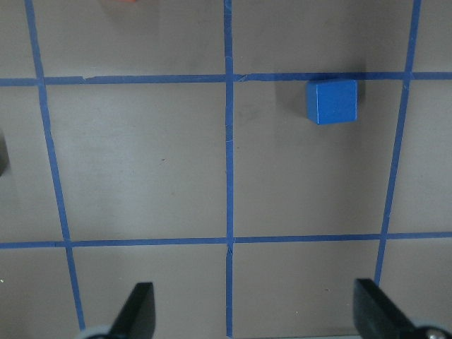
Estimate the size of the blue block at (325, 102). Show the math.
Actual size ≈ 6.0 cm
Opposite edges: (307, 102), (357, 102)
Size in pixels = 357 - 307 = 50 px
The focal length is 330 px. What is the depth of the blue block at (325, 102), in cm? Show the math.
Distance from the camera = focal length * actual size / size in pixels = 330 * 6.0 / 50 = 39.6 cm
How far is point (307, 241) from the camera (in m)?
0.505
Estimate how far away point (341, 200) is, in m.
0.485
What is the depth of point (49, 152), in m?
0.453
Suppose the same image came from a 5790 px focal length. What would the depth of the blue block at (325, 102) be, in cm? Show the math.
Distance from the camera = focal length * actual size / size in pixels = 5790 * 6.0 / 50 = 694.8 cm
